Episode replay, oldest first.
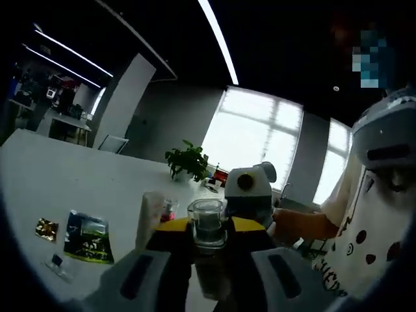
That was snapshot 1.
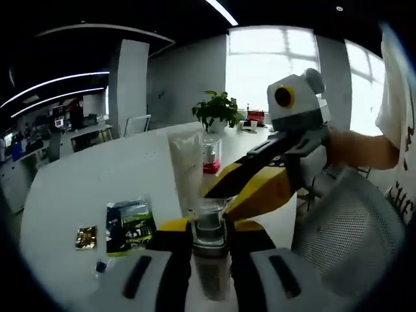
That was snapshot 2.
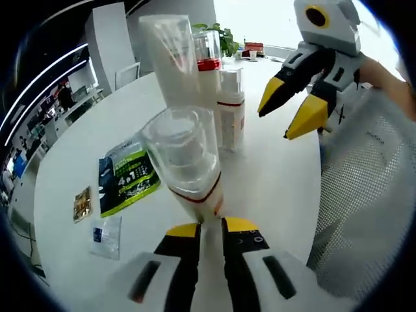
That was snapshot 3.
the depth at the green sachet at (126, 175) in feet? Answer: 0.6
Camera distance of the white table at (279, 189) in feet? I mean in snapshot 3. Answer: 0.5
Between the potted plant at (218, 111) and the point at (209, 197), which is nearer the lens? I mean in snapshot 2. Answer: point at (209, 197)
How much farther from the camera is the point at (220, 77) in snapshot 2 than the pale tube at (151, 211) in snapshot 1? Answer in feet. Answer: 7.1
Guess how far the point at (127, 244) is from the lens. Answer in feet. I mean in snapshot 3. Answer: 0.4
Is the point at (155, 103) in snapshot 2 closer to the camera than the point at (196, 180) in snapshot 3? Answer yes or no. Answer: No.
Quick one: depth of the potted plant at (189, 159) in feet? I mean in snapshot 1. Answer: 3.5
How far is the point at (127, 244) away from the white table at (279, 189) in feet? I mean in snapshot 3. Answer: 0.7
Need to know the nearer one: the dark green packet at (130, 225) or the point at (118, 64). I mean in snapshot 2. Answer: dark green packet at (130, 225)
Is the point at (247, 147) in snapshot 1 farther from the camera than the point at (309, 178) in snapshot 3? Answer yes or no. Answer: Yes.
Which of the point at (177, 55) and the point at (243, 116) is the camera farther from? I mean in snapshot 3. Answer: point at (243, 116)
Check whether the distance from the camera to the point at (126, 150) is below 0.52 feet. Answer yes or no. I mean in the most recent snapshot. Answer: No.
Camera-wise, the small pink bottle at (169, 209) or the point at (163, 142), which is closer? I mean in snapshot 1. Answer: small pink bottle at (169, 209)
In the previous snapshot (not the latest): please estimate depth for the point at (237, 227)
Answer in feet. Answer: 0.3
